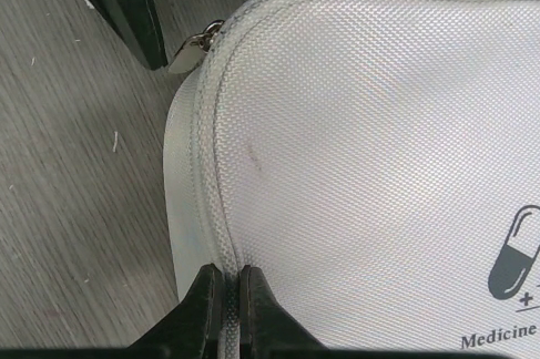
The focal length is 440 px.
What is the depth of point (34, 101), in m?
0.20
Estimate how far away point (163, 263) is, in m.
0.23
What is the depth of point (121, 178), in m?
0.21
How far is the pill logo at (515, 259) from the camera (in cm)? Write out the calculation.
True span ≈ 4.1 cm
Opposite edges: (498, 298), (539, 207)
Apparent span = √((539 − 498)² + (298 − 207)²) = 100 px
Distance from the camera = focal length × true span / apparent span = 440 × 4.1 / 100 = 18.0 cm
